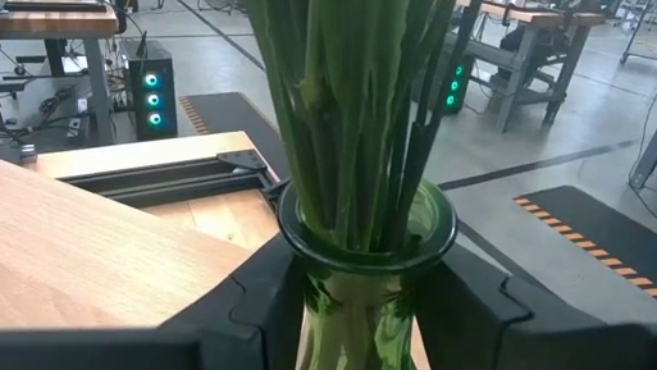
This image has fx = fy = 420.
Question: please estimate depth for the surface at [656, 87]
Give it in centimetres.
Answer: The surface at [656, 87] sits 429 centimetres from the camera.

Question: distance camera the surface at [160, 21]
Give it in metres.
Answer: The estimated depth of the surface at [160, 21] from the camera is 4.64 metres.

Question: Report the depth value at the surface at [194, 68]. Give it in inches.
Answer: The distance from the camera to the surface at [194, 68] is 136 inches.

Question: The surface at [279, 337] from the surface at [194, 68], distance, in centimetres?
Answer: Going straight from the surface at [279, 337] to the surface at [194, 68] covers 370 centimetres.

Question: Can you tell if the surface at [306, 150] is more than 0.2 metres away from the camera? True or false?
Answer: false

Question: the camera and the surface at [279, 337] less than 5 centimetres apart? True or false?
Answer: false

